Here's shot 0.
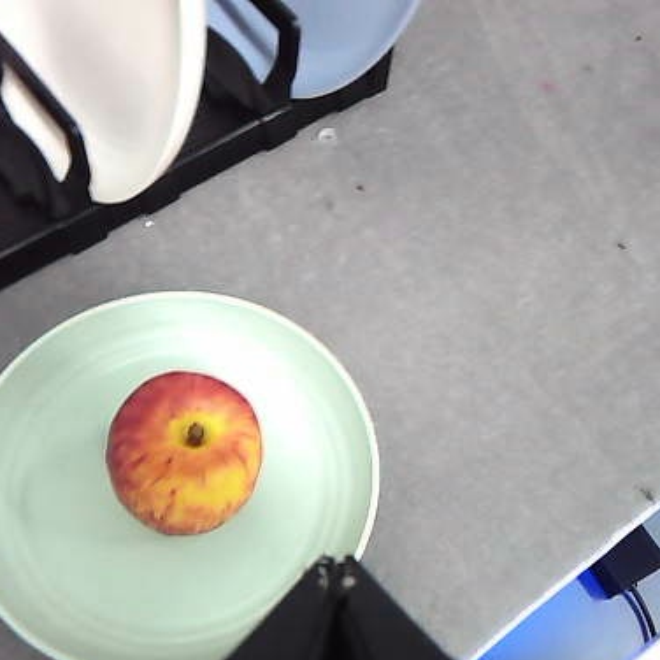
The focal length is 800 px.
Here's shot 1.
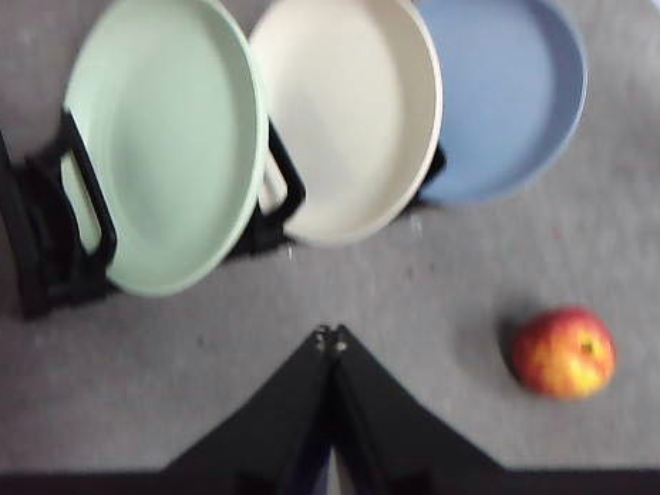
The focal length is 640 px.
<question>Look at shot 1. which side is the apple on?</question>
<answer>right</answer>
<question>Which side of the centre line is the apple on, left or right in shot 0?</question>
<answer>left</answer>
